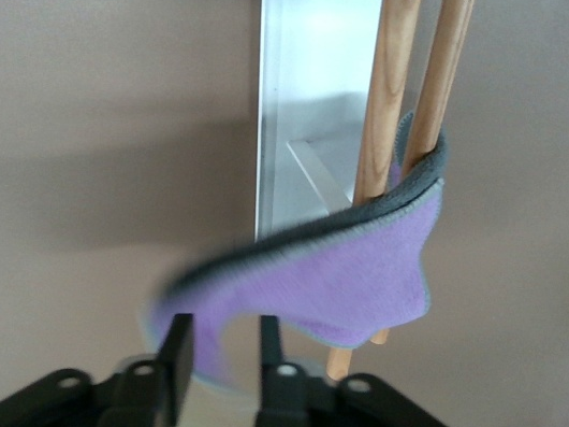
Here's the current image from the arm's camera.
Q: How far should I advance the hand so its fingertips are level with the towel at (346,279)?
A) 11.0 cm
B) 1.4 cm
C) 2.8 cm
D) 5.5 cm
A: D
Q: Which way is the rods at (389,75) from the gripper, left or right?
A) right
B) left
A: A
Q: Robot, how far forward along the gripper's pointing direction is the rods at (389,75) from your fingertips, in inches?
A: 0.9 in.
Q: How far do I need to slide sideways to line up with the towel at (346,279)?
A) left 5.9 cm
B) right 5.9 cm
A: B
